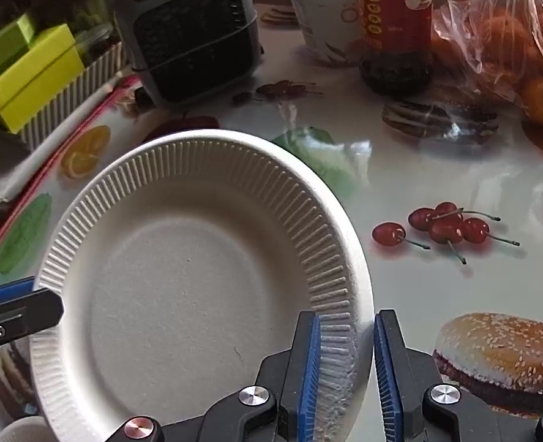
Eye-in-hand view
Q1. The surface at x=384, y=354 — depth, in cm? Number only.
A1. 9.5

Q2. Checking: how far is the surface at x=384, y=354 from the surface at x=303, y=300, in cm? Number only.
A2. 4.9

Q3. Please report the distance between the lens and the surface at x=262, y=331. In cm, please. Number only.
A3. 14.4

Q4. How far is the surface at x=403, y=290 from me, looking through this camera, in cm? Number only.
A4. 19.0

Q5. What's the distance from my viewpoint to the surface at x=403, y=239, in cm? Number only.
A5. 20.9

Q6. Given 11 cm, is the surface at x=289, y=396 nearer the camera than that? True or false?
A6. True.

